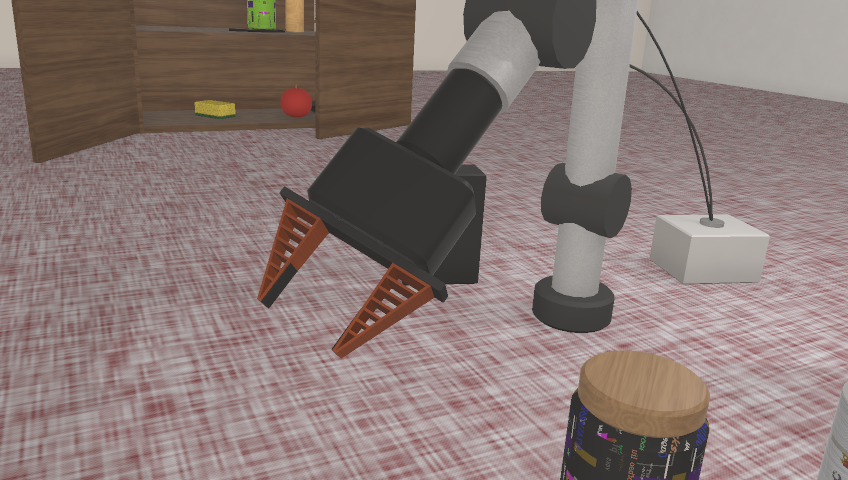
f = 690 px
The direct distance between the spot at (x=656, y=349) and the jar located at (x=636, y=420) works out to 400 mm.
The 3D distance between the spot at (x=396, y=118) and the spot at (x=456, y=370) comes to 1281 mm.
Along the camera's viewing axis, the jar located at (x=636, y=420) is 331 mm out.
